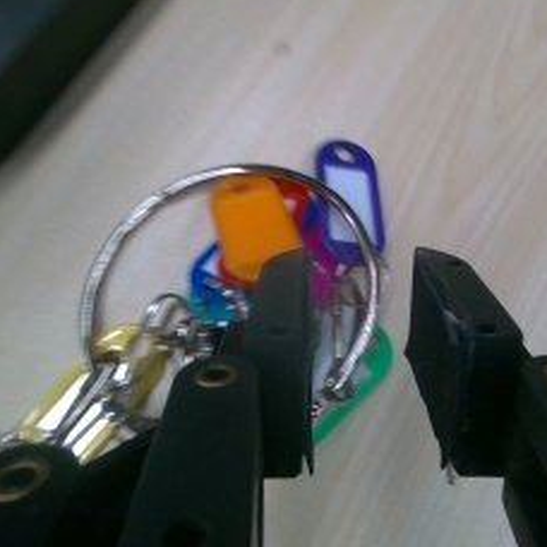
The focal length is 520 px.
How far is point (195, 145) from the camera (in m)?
0.175
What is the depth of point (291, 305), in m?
0.085
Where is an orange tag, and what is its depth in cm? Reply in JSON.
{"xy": [257, 229], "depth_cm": 14.8}
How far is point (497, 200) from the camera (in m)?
0.181
